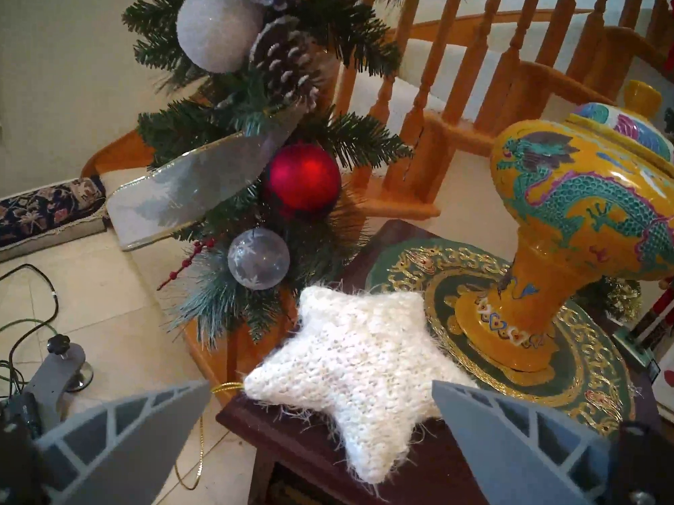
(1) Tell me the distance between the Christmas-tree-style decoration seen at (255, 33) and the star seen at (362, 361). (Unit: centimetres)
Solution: approx 24.4 centimetres
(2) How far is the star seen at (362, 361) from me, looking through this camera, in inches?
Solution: 6.2 inches from the camera.
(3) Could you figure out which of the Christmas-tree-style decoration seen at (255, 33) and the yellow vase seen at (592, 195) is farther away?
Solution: the Christmas-tree-style decoration
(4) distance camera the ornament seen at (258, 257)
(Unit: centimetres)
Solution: 39.4 centimetres.
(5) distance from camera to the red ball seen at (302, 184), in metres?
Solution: That's 0.302 metres.
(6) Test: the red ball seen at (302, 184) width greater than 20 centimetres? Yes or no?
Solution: no
